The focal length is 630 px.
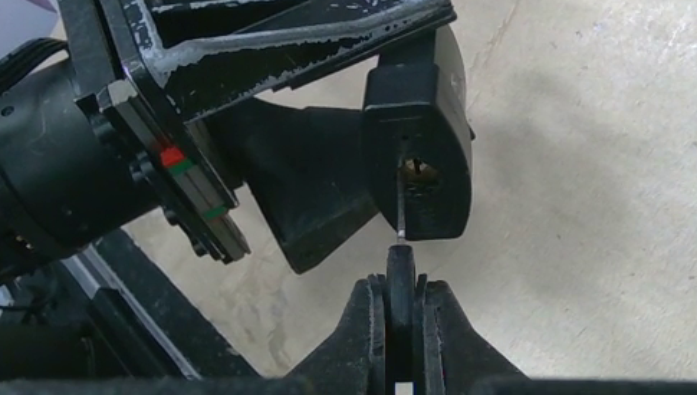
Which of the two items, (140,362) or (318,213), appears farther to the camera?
(140,362)

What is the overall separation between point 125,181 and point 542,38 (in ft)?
0.570

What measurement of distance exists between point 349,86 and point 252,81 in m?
0.158

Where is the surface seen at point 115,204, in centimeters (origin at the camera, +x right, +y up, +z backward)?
(-7.2, -0.2, -20.3)

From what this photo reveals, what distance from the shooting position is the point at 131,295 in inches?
15.46

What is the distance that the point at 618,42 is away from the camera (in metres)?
0.237

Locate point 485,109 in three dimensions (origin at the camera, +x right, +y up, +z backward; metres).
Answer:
(0.060, 0.038, -0.268)

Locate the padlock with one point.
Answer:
(430, 131)

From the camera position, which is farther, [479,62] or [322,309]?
[322,309]

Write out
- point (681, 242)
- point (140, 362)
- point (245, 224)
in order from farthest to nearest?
point (140, 362) → point (245, 224) → point (681, 242)

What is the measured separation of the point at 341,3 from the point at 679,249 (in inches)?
5.60

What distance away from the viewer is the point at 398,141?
0.164m

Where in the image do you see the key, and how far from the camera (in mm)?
(400, 305), 122 mm

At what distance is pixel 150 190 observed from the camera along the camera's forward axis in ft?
0.668

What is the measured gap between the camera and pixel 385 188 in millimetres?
178

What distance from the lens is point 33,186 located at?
0.191 metres

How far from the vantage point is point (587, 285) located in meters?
0.225

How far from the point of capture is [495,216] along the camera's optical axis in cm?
25.4

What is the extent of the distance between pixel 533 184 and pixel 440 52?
97 mm
